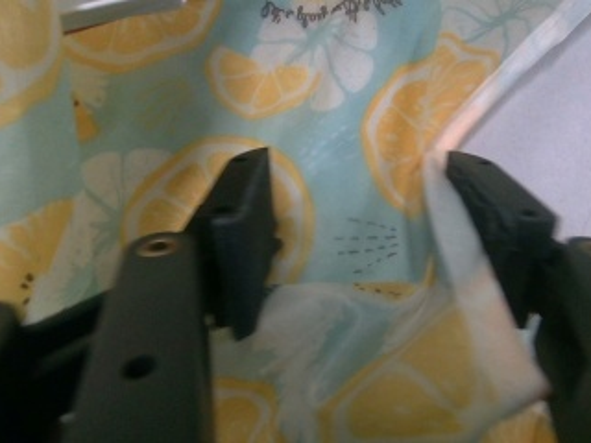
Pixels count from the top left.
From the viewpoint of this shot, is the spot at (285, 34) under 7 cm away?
No

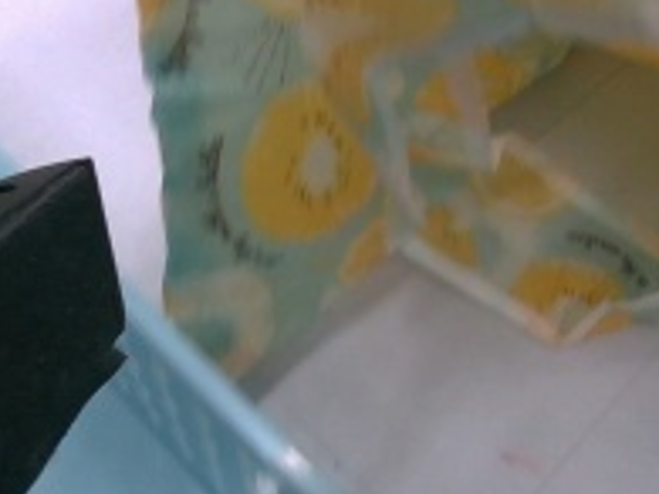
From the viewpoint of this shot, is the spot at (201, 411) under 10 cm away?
No

